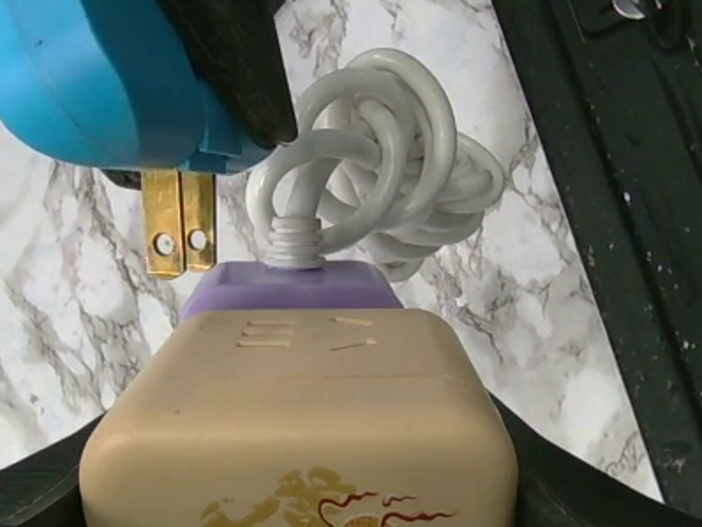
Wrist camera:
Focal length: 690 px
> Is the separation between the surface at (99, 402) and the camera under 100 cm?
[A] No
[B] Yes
B
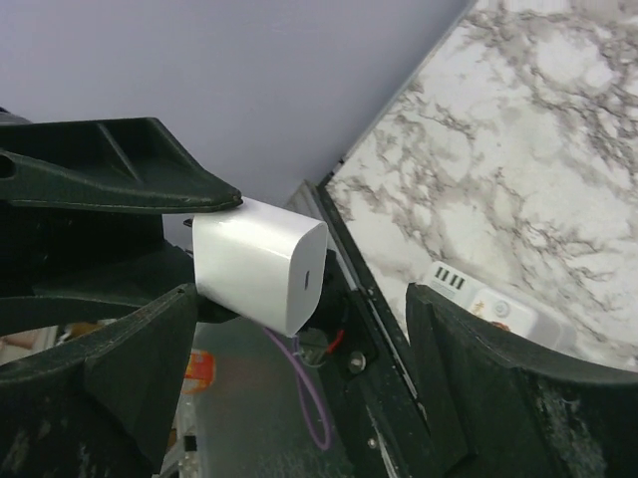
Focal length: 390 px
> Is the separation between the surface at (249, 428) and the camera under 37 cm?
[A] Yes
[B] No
B
